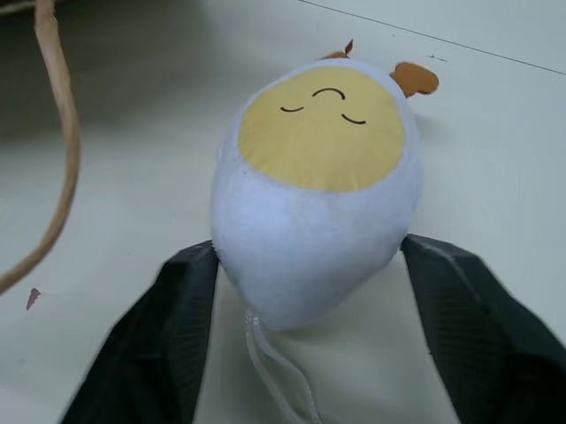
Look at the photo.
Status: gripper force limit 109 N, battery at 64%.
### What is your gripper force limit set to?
The gripper force limit is 109 N.

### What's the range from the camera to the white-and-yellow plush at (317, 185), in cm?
7.9

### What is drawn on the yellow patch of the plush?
Three short dark curved lines

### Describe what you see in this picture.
A rounded white plush toy with a yellow patch and brown bits at its top sits between two dark gripper fingers over a pale surface.

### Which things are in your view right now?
I can see a plush toy, a white cord, a tan cord-like strand, two dark gripper fingers and a pale surface.

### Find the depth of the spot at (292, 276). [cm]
8.1

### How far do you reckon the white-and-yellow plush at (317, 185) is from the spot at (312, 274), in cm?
2.0

